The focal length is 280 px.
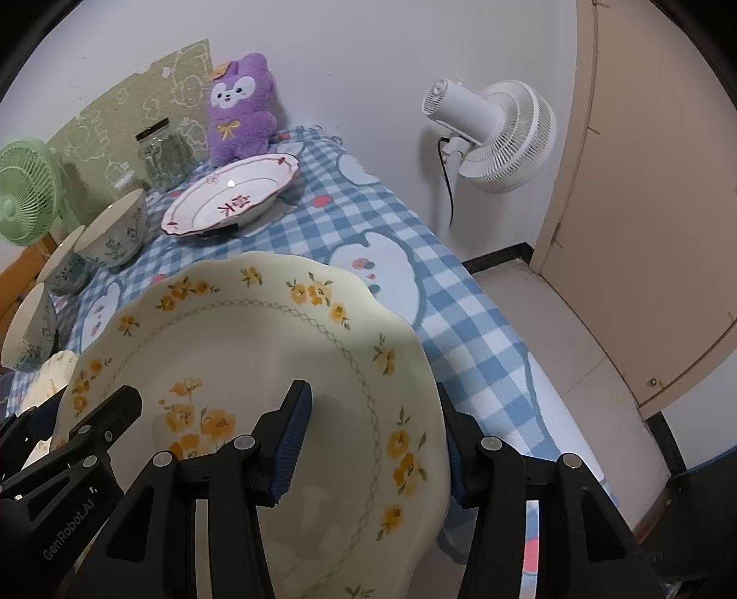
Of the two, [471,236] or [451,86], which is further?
[471,236]

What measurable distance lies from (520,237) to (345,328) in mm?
1256

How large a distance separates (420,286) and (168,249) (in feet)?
0.931

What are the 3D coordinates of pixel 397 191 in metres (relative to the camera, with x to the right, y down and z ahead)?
(0.087, -0.347, 0.730)

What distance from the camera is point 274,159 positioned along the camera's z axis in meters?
0.310

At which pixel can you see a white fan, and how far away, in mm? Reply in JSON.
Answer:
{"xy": [498, 129], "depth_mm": 434}

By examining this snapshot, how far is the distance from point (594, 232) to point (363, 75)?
3.009 feet

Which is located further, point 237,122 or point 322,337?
point 237,122

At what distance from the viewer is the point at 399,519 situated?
0.075m

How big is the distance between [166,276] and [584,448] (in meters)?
0.369

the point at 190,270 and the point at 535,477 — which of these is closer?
the point at 535,477

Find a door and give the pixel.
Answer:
(645,184)

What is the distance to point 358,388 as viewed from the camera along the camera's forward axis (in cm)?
12.0

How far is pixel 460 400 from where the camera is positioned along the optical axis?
142mm

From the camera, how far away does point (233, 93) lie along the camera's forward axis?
332mm

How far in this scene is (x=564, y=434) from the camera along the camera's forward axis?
11.9 cm

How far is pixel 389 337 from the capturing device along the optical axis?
0.115 m

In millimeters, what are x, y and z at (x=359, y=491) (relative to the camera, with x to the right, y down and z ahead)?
(-3, 69, 97)

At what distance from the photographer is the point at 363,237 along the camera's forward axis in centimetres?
23.2
